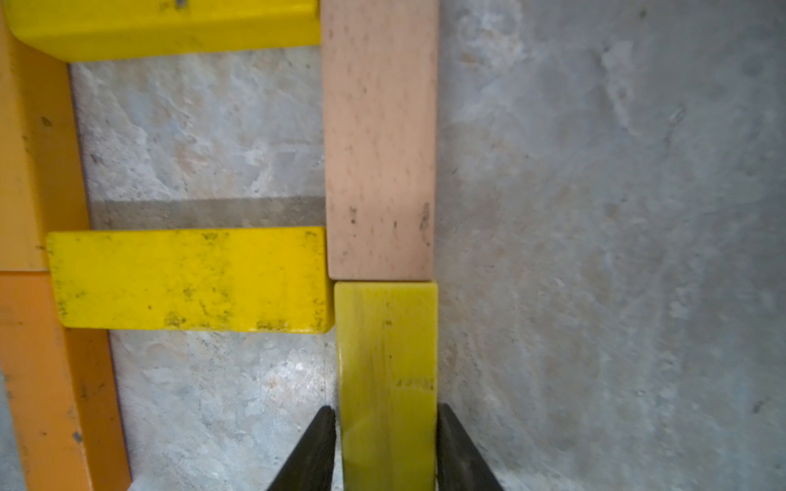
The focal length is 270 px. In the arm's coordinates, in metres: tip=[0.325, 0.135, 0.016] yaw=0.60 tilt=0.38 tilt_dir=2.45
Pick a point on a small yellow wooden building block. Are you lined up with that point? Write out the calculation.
Small yellow wooden building block: at (77, 29)
Going straight down, the gripper lands at: (382, 417)
Gap right in the picture ≈ -0.085 m
Gap up in the picture ≈ 0.111 m
Picture right, in the arm's axes = (cos(yaw), sin(yaw)) = (cos(0.60), sin(0.60)) = (0.825, 0.565)
Picture up, in the arm's axes = (-sin(yaw), cos(yaw)) = (-0.565, 0.825)
Move = gap right * picture right + gap up * picture up = -0.085 * (0.825, 0.565) + 0.111 * (-0.565, 0.825) = (-0.133, 0.044) m
Goal = tip + move = (0.325, 0.135) + (-0.133, 0.044) = (0.192, 0.179) m
Distance to move = sqrt((-0.133)^2 + 0.044^2) = 0.140 m
Lined up (within 0.02 m)? 0.140 >= 0.02, so no
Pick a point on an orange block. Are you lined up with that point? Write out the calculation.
Orange block: at (55, 362)
Going straight down, the gripper lands at: (382, 417)
Gap right in the picture ≈ -0.113 m
Gap up in the picture ≈ 0.017 m
Picture right, in the arm's axes = (cos(yaw), sin(yaw)) = (cos(0.60), sin(0.60)) = (0.825, 0.565)
Picture up, in the arm's axes = (-sin(yaw), cos(yaw)) = (-0.565, 0.825)
Move = gap right * picture right + gap up * picture up = -0.113 * (0.825, 0.565) + 0.017 * (-0.565, 0.825) = (-0.103, -0.050) m
Goal = tip + move = (0.325, 0.135) + (-0.103, -0.050) = (0.222, 0.085) m
Distance to move = sqrt((-0.103)^2 + (-0.050)^2) = 0.114 m
Lined up (within 0.02 m)? 0.114 >= 0.02, so no
